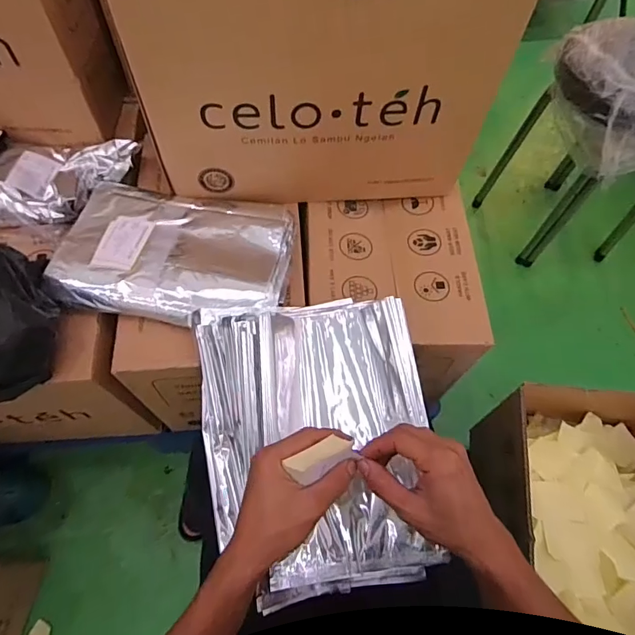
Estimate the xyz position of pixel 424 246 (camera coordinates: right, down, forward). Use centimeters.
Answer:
(17.2, -11.4, 71.3)

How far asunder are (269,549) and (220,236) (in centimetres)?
44.2

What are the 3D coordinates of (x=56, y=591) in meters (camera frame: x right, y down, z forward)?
(-0.526, 0.551, 0.894)

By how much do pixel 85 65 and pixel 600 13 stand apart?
1900 millimetres

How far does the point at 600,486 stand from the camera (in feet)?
2.263

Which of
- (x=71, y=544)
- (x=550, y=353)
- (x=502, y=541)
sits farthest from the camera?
(x=550, y=353)

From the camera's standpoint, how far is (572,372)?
1.264 m

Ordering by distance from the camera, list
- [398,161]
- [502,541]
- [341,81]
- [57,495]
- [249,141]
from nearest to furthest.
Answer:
1. [502,541]
2. [341,81]
3. [249,141]
4. [398,161]
5. [57,495]

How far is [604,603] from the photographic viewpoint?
2.076ft

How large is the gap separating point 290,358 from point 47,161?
0.520 meters

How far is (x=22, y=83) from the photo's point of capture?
2.157 ft

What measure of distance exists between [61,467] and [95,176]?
72.4cm

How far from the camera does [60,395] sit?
75.8cm

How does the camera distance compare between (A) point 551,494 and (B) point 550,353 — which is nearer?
(A) point 551,494

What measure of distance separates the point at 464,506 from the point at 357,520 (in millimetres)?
178

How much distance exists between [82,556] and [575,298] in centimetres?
140.2

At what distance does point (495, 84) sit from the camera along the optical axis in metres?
0.559

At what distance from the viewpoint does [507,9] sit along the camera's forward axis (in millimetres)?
490

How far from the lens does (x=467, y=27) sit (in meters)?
0.511

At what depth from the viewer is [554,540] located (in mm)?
655

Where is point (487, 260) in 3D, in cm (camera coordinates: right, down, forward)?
(51.7, -17.3, 135.1)

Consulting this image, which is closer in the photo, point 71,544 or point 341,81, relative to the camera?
point 341,81

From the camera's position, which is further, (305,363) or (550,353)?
(550,353)
